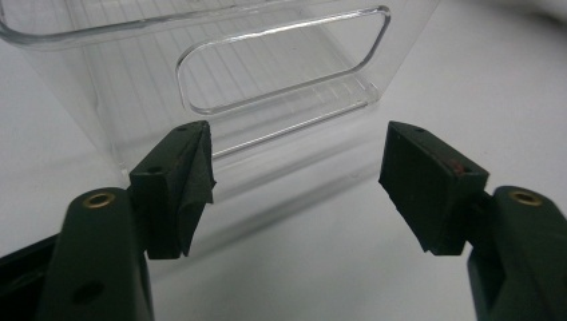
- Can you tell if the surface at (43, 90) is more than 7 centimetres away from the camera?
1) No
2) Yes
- 2
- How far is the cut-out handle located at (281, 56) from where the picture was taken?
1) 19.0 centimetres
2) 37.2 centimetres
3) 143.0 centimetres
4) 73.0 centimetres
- 1
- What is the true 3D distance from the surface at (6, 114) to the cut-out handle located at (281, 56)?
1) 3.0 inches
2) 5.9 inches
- 2
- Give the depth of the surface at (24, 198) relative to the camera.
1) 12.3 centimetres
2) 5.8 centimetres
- 1
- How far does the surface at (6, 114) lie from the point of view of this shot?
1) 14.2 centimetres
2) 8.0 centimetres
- 1
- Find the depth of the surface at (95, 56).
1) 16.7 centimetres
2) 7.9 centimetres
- 1
